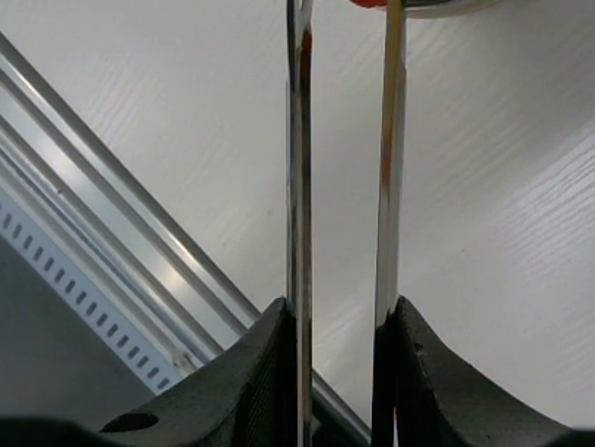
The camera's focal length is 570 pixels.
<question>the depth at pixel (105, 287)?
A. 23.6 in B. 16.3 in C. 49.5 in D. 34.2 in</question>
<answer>B. 16.3 in</answer>
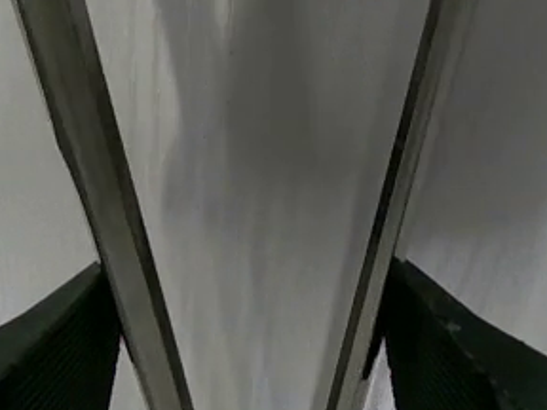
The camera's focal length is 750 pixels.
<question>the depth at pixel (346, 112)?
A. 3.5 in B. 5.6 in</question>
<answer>B. 5.6 in</answer>
